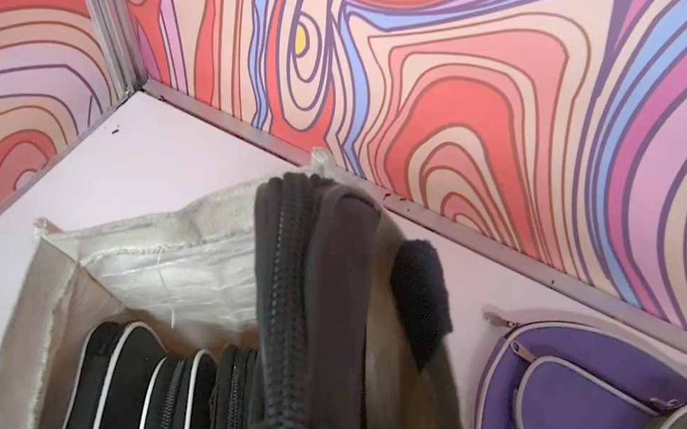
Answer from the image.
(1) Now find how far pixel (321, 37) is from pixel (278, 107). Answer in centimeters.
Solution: 11.9cm
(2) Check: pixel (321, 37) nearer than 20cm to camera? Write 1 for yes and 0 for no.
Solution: 0
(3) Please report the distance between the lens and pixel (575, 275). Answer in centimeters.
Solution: 52.6cm
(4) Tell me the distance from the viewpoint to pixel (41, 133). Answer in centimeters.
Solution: 56.3cm
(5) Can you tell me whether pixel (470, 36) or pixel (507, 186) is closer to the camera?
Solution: pixel (470, 36)
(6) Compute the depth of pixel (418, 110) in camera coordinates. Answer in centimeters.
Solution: 48.2cm
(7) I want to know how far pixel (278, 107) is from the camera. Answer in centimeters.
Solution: 57.1cm
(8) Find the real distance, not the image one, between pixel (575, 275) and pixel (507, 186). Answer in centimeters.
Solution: 11.5cm
